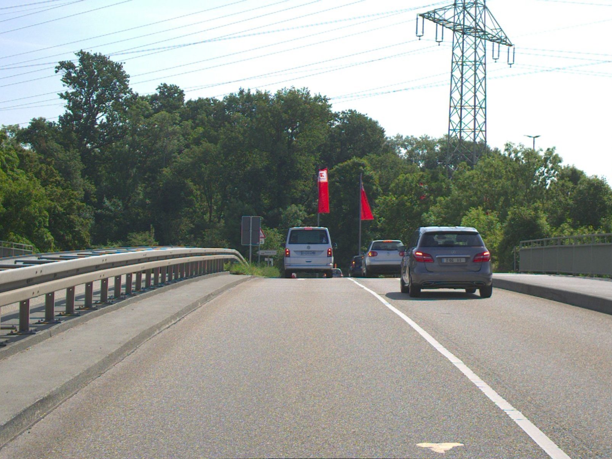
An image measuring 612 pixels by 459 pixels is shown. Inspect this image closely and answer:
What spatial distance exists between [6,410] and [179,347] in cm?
600

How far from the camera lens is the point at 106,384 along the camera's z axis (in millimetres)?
11551

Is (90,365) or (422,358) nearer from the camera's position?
(90,365)

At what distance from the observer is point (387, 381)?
12150 millimetres

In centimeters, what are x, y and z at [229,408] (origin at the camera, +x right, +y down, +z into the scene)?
(-59, 138, 1019)

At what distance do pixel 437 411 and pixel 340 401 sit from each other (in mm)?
878

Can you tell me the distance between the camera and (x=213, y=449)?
841 cm

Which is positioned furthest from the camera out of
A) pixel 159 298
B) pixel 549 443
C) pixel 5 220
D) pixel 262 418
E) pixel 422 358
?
pixel 5 220

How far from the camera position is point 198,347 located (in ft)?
49.5

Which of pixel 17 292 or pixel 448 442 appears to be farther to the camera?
pixel 17 292

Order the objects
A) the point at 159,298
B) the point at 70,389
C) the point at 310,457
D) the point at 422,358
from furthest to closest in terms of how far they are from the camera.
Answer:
the point at 159,298 > the point at 422,358 > the point at 70,389 > the point at 310,457

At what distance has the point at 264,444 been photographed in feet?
28.6

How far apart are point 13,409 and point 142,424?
0.92 meters

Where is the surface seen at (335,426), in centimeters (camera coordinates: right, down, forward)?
(21, 139, 933)

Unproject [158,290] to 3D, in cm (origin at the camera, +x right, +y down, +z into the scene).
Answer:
(-258, 106, 2294)

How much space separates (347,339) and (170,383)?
5.07 m

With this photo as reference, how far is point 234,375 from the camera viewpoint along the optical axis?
1251cm

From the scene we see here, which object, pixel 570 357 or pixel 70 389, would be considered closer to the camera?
pixel 70 389

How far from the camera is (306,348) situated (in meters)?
15.2

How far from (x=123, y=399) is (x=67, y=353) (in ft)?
7.44

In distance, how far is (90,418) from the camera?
965 centimetres

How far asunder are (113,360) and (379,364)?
2.75 metres

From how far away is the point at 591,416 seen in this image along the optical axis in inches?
390
